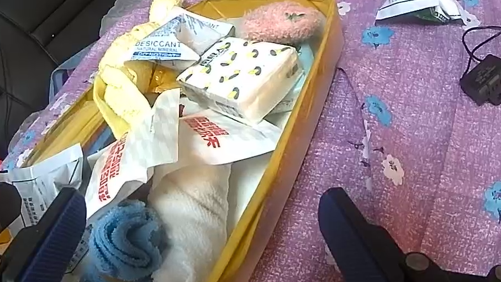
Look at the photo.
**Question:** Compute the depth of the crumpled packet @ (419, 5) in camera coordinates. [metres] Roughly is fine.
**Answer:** It's roughly 0.21 metres from the lens.

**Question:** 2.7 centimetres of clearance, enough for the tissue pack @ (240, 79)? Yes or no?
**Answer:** No

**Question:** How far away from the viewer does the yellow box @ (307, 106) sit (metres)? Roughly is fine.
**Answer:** 0.18 metres.

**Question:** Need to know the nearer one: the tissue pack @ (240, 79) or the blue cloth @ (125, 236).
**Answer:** Should be the blue cloth.

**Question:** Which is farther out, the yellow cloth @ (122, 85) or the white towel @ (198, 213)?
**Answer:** The yellow cloth, I'd say.

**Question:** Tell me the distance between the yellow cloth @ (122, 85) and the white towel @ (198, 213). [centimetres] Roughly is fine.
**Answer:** I get 10 centimetres.

